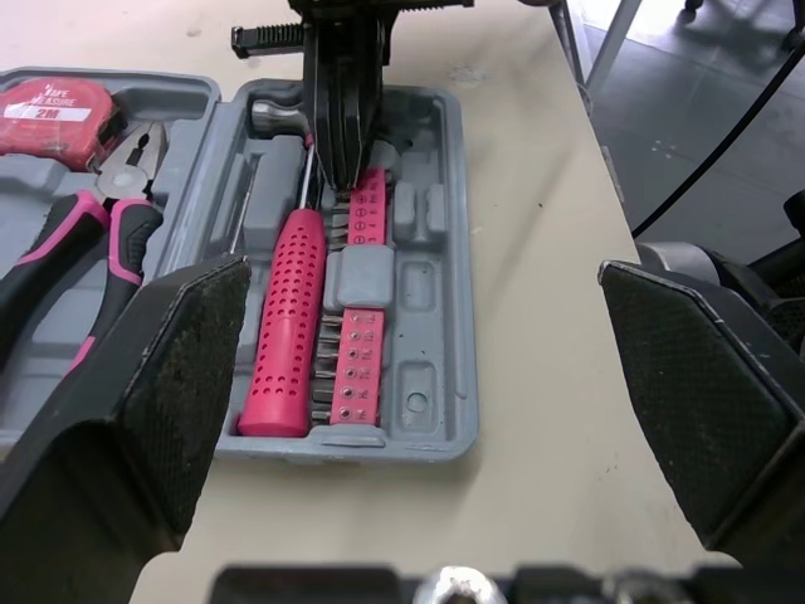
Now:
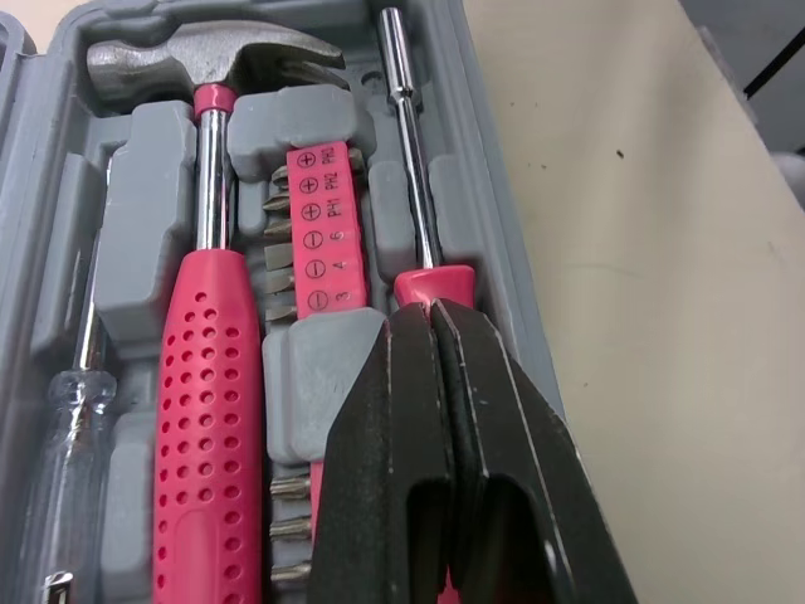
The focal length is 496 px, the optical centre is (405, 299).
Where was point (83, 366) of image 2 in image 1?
[233, 253]
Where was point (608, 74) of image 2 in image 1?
[542, 164]
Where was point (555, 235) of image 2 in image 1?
[495, 237]
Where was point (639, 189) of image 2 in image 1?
[547, 223]
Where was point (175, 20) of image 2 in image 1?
[301, 96]
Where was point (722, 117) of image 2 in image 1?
[603, 195]
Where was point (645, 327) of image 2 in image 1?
[536, 288]
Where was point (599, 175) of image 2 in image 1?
[526, 213]
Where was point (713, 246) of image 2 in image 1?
[582, 255]
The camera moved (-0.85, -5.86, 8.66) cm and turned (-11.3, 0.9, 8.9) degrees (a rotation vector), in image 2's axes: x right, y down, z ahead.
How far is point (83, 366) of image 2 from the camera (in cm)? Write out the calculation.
In image 1: (233, 253)
Lens distortion: small
Corrected for the turn = (233, 253) rotated by (11.3, -0.9, -8.9) degrees = (205, 180)
Disparity in y = 180 - 366 = -186 px
Pixels from centre = 180 - 299 = -119 px
Depth = (focal length * move down - pixels from centre * move ahead) / disparity = (496 * (-5.86) - (-119) * 8.66) / (-186) = (-2906.56 - (-1030.54)) / (-186) = -1876.02 / (-186) = 10.1 cm
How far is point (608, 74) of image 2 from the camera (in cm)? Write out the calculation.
In image 1: (542, 164)
Lens distortion: small
Corrected for the turn = (542, 164) rotated by (11.3, -0.9, -8.9) degrees = (512, 31)
Disparity in x = 512 - 608 = -96 px
Pixels from centre = 512 - 405 = 107 px
Depth = (focal length * move right - pixels from centre * move ahead) / disparity = (496 * (-0.85) - 107 * 8.66) / (-96) = (-421.6 - 926.62) / (-96) = -1348.22 / (-96) = 14.0 cm
